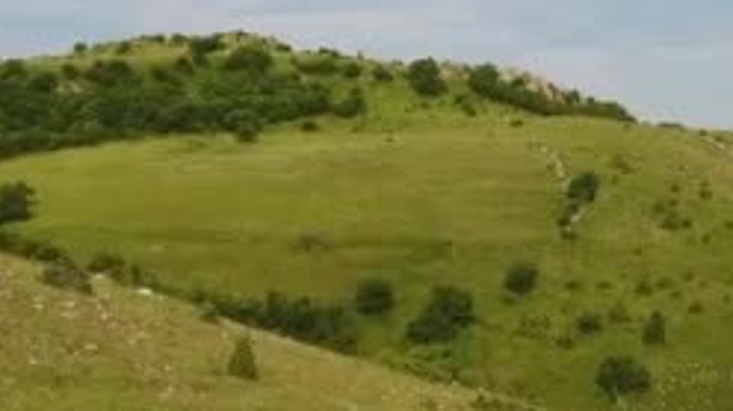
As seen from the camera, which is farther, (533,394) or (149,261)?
(149,261)

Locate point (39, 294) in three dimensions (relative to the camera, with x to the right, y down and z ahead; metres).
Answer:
(-9.09, 2.53, 31.64)

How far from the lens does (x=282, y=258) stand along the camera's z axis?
78.1m

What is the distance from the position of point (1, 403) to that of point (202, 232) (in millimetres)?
59461

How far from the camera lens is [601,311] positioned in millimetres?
70819

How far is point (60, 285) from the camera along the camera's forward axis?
34.5 metres

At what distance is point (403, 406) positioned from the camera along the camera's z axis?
99.1 ft

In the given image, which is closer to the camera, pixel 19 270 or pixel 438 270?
pixel 19 270

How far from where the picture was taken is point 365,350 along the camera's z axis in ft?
220

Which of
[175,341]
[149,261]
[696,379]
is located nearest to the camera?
[175,341]

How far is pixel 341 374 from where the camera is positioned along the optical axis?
33.2 metres

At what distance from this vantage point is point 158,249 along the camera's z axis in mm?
77496

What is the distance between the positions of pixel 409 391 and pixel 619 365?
1332 inches

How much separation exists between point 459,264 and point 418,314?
7.60 m

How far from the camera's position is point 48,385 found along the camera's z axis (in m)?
23.8

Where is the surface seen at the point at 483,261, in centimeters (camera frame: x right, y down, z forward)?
(870, 418, 7762)

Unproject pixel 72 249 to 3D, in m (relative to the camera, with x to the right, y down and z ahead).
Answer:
(-19.23, 2.99, 74.05)

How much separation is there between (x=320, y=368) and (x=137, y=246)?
46377 mm

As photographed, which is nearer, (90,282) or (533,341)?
(90,282)

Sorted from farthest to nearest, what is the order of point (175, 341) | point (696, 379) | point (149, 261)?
point (149, 261), point (696, 379), point (175, 341)

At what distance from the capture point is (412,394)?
32.2 m

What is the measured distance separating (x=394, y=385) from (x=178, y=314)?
768 cm

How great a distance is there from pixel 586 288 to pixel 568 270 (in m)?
2.88
